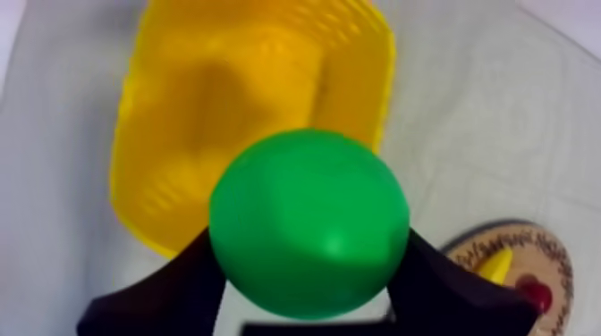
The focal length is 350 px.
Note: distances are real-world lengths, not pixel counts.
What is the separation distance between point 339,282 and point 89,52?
1.206 ft

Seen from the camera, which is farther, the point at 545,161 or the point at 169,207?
the point at 545,161

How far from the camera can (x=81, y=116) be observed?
0.324m

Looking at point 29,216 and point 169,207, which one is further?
point 29,216

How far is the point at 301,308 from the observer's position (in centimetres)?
10.4

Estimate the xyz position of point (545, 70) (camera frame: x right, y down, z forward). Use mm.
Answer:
(327, -134, 360)

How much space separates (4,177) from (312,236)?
44.0 cm

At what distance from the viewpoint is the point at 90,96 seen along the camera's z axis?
12.70 inches

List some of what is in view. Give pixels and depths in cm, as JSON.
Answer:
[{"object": "open basket", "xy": [224, 97], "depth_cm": 33.4}, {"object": "pear", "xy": [308, 223], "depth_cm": 9.8}]

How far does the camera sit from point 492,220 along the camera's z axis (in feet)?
1.202

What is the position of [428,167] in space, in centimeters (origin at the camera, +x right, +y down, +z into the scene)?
(14.1, -0.4, 36.1)

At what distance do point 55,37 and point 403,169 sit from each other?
1.415 ft

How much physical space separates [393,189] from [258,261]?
5.0 cm

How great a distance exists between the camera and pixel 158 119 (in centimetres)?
28.5

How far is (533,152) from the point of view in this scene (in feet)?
1.207

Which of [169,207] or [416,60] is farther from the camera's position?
[416,60]

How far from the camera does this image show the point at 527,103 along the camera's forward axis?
0.362 m

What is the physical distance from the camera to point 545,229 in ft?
1.220
